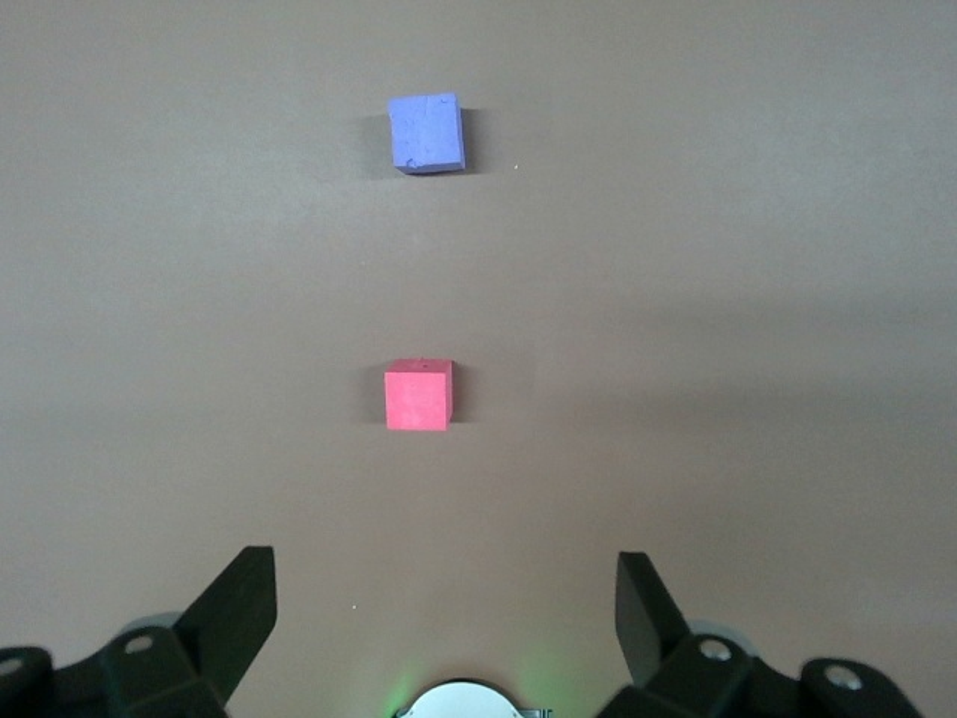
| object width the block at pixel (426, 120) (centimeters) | 6.2 |
